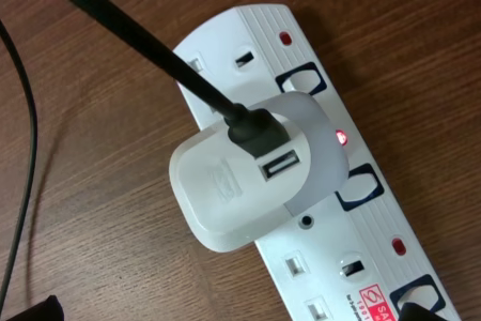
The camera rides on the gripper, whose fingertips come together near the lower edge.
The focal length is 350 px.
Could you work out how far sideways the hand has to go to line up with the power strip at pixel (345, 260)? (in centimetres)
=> Right 5.1 cm
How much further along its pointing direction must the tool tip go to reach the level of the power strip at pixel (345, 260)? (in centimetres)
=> 5.4 cm
